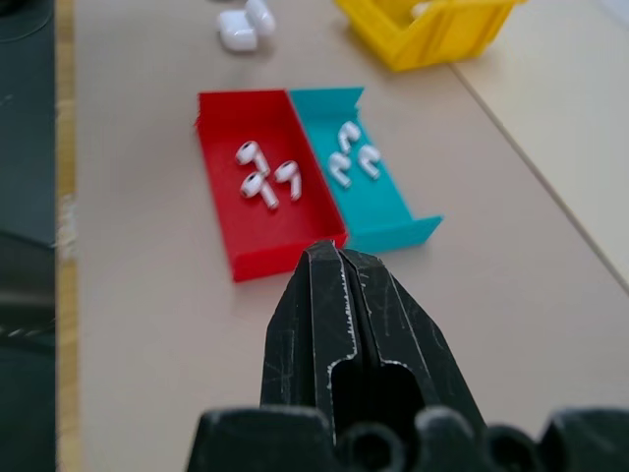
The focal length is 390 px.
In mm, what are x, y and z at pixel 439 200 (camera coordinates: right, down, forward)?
(109, -29, 321)

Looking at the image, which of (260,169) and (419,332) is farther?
(260,169)

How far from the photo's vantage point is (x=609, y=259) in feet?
1.03

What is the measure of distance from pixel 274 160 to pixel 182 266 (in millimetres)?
114

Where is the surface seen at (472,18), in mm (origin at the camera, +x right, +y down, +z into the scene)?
(174, -231, 409)

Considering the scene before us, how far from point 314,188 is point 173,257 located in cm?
10.9

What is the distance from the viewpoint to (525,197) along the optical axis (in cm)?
34.2

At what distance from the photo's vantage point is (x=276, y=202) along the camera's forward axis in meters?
0.28

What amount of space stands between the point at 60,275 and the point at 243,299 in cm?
11.0

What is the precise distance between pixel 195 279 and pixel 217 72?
8.65 inches

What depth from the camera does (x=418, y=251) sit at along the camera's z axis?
0.942ft

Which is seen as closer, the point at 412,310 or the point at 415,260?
the point at 412,310

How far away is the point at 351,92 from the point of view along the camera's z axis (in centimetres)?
34.0

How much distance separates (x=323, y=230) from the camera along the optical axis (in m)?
0.28

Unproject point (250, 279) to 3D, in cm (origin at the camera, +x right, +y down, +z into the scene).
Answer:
(-3.8, 2.9, 25.0)

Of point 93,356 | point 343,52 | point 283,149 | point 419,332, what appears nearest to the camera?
point 419,332

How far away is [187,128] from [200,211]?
0.09 m

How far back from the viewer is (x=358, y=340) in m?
0.06

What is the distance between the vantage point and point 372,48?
1.440ft

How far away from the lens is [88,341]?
213 millimetres

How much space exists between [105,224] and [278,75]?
22.3 cm

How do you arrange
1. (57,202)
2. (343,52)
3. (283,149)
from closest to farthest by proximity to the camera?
(57,202) → (283,149) → (343,52)

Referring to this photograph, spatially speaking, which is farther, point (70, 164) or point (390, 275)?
point (70, 164)
